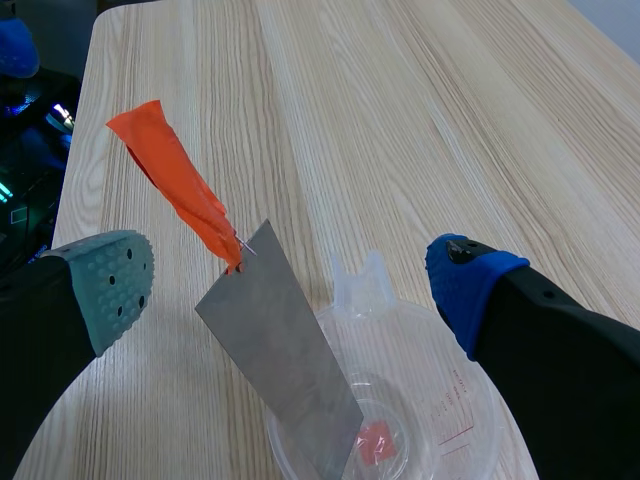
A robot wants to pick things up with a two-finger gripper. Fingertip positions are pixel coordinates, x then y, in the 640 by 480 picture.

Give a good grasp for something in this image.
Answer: [[142, 244], [244, 181]]

